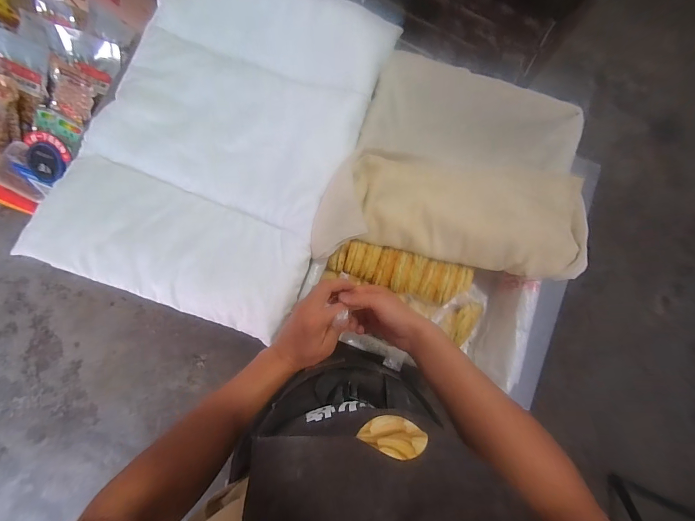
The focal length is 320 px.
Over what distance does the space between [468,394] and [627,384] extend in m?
1.561

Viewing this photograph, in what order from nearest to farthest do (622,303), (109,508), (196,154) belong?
(109,508), (196,154), (622,303)

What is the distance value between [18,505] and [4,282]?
1.060 meters

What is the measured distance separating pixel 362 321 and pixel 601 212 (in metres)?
1.824

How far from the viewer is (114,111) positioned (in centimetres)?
60.5

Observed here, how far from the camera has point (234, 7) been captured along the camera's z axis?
69.3 cm

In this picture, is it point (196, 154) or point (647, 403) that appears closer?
point (196, 154)

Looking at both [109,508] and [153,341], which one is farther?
[153,341]

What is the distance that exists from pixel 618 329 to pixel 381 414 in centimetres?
158.7

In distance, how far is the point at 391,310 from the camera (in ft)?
1.515

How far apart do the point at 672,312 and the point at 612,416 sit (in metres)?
0.571

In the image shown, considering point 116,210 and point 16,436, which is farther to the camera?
point 16,436

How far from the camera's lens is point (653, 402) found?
1442mm

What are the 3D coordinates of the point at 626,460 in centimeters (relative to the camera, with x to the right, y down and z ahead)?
(127.5, 91.7, 148.4)

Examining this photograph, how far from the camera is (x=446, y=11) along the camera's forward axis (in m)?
1.069

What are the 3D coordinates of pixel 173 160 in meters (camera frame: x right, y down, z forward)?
(-0.329, -0.190, 0.615)

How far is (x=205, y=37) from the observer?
2.201 feet

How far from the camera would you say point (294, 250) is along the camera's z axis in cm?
57.6

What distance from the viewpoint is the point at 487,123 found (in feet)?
2.317

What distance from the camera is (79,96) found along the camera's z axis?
84.1cm

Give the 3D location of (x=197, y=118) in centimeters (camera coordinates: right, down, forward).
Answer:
(-28.2, -26.8, 61.1)

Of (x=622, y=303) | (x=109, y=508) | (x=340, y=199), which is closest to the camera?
(x=109, y=508)

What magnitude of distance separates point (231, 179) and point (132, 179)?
0.181m
